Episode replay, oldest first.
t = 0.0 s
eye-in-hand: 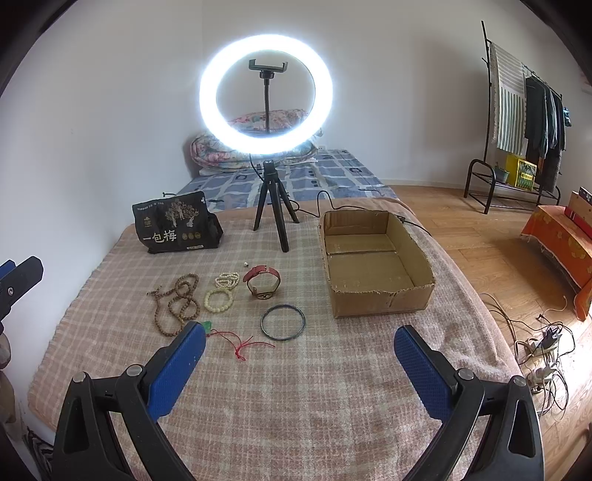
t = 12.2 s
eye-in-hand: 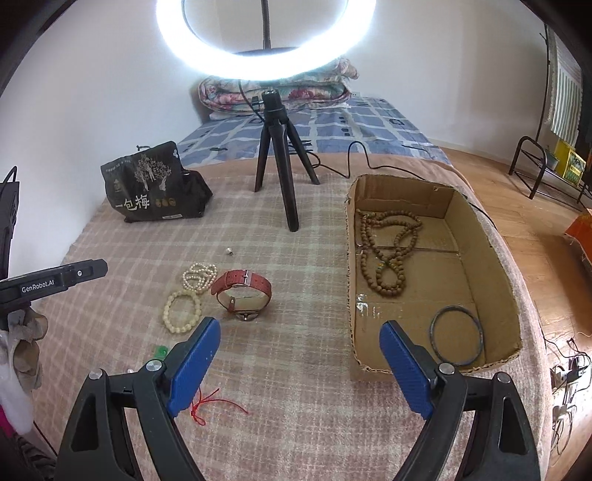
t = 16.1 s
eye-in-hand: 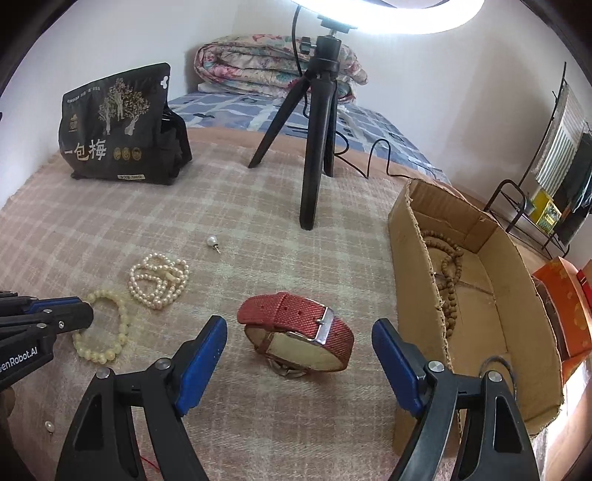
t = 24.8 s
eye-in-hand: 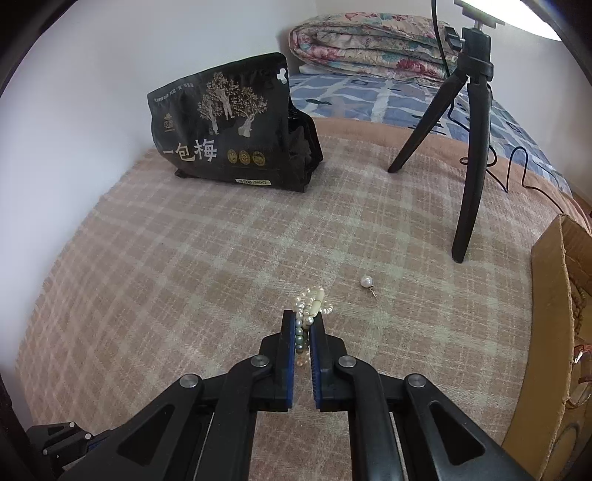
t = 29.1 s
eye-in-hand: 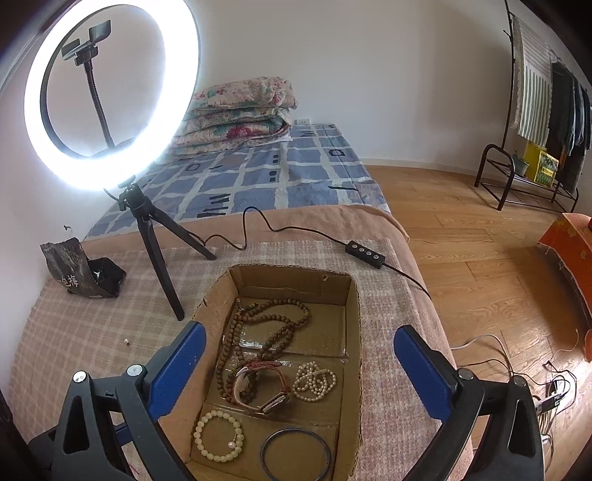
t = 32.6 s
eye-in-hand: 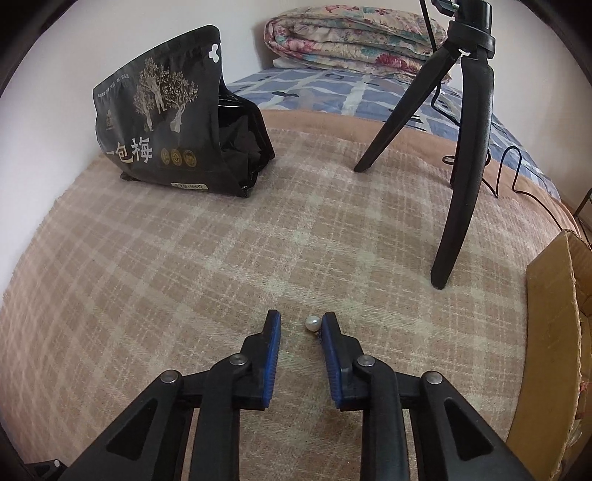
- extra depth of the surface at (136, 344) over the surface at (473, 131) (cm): 3.0
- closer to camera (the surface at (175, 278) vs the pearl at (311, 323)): pearl at (311, 323)
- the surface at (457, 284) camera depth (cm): 13.3
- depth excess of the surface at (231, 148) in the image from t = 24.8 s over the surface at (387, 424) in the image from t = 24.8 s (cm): 17.5
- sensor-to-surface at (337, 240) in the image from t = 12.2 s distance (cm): 30.8
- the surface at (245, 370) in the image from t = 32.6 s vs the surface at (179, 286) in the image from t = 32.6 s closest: surface at (245, 370) in the image from t = 32.6 s
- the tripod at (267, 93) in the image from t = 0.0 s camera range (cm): 35.2
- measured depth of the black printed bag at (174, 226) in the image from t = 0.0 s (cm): 51.1
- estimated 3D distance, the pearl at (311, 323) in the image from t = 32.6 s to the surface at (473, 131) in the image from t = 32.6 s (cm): 14.7
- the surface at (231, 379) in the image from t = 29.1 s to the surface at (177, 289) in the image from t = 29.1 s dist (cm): 19.4
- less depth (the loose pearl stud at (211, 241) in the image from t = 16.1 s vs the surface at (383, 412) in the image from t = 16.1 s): surface at (383, 412) in the image from t = 16.1 s
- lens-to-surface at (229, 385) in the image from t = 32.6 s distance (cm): 6.2
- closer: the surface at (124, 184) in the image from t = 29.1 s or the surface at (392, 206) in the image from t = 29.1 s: surface at (124, 184) in the image from t = 29.1 s
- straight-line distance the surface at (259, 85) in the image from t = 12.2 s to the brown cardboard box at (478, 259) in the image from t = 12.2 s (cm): 107.7
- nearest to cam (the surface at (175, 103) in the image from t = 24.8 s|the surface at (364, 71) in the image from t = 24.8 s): surface at (175, 103) in the image from t = 24.8 s
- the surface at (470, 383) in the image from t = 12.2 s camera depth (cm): 5.7
